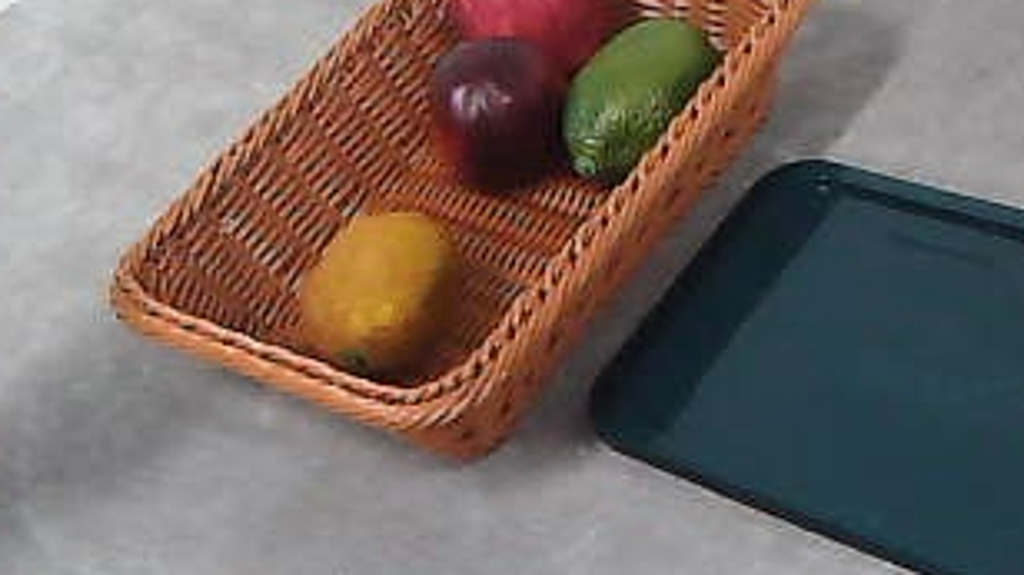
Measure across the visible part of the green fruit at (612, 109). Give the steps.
Actual size ≈ 7.2 cm
Opposite edges: (569, 161), (686, 25)
Size in pixels = √((686 − 569)² + (161 − 25)²) = 179 px
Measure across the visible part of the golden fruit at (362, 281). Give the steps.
Actual size ≈ 5.5 cm
Opposite edges: (317, 262), (442, 316)
Size in pixels = √((442 − 317)² + (316 − 262)²) = 136 px
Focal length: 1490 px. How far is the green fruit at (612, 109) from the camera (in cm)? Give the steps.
Depth = focal length × actual size ÷ size in pixels = 1490 × 7.2 ÷ 179 = 59.9 cm
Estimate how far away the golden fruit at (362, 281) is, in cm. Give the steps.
Depth = focal length × actual size ÷ size in pixels = 1490 × 5.5 ÷ 136 = 60.3 cm
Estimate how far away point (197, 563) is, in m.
0.57
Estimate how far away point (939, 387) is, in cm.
53.4
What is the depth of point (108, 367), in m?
0.66
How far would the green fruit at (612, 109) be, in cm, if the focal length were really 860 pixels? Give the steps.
Depth = focal length × actual size ÷ size in pixels = 860 × 7.2 ÷ 179 = 34.6 cm
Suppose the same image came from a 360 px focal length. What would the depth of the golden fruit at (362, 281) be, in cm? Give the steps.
Depth = focal length × actual size ÷ size in pixels = 360 × 5.5 ÷ 136 = 14.6 cm
